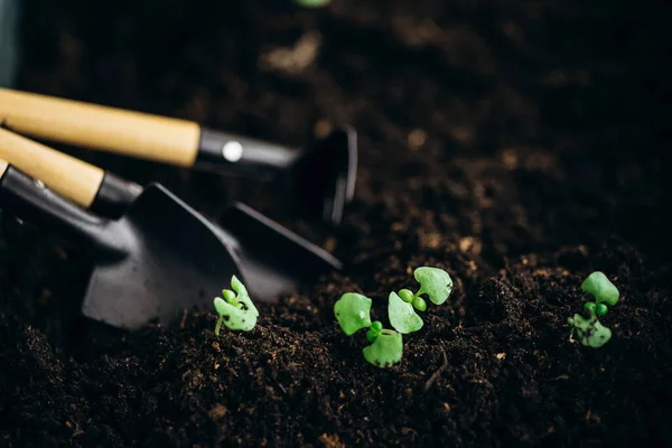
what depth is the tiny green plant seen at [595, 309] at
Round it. 23 centimetres
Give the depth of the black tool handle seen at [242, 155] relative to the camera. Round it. 28 centimetres
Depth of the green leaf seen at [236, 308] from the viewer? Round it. 23 centimetres
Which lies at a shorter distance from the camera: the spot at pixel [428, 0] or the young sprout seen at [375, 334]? the young sprout seen at [375, 334]
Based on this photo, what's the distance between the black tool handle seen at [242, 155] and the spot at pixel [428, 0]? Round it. 14 centimetres
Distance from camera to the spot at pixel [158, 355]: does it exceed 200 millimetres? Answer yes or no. yes
